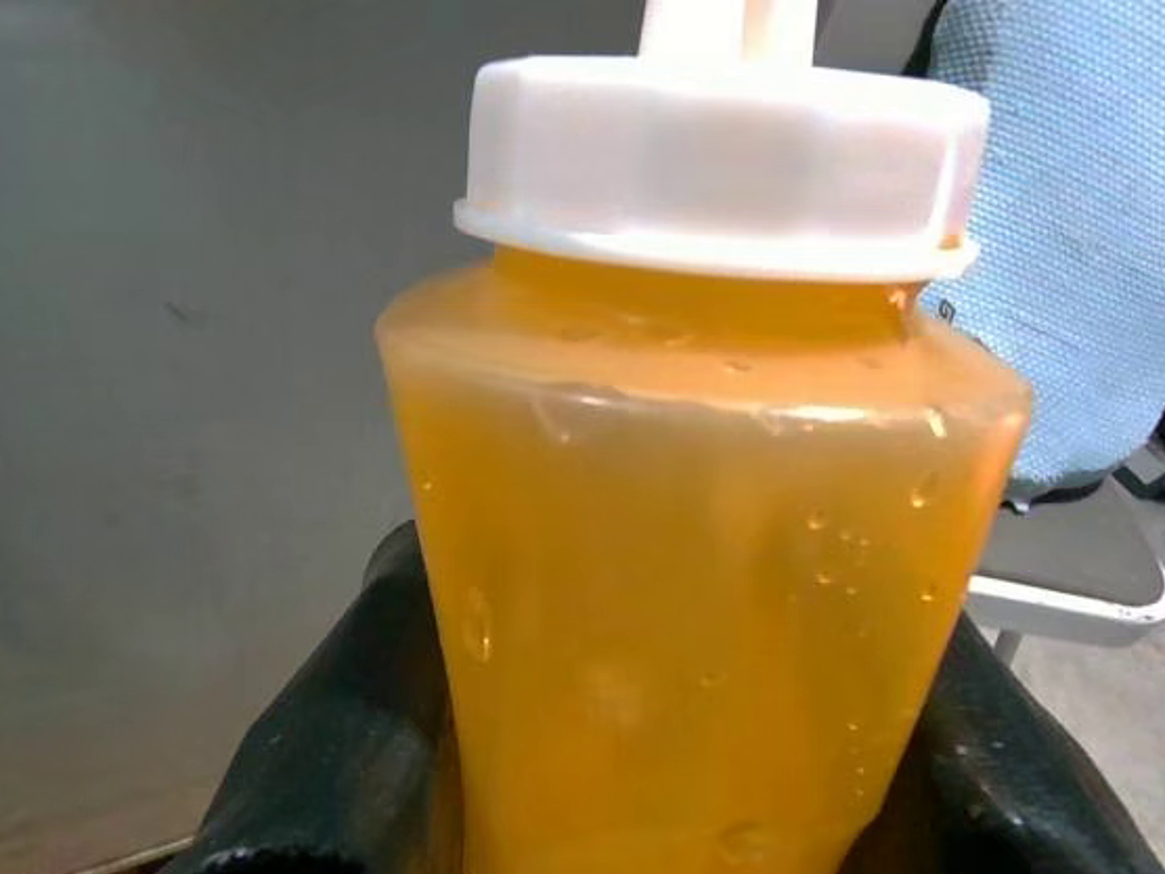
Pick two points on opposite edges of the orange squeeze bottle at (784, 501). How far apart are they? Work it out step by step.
Real span ≈ 4.2 cm
Edges: (423, 557), (1011, 467)
Span in the image = sqrt((1011 - 423)^2 + (557 - 467)^2) = 595 px
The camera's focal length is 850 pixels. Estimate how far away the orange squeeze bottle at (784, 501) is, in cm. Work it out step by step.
Depth = focal length * real span / span in the image = 850 * 4.2 / 595 = 6.0 cm
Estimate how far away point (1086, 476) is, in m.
0.67
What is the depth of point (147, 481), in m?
0.29
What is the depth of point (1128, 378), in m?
0.65
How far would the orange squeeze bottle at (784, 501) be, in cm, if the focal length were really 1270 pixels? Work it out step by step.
Depth = focal length * real span / span in the image = 1270 * 4.2 / 595 = 9.0 cm
